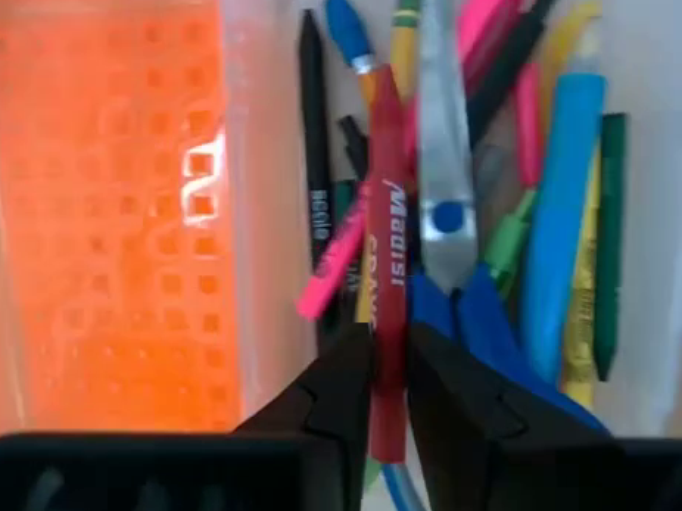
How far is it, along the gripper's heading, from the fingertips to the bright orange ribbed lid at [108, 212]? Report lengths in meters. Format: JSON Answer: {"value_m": 0.107}
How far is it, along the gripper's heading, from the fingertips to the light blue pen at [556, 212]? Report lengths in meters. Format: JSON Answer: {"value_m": 0.036}
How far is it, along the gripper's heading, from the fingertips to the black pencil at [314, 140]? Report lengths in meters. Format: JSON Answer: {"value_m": 0.069}
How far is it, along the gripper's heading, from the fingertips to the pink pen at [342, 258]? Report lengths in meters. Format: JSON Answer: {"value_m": 0.049}
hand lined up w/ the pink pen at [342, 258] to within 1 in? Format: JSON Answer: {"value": true}
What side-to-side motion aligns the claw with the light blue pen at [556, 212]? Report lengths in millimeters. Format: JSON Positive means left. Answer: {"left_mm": -50}
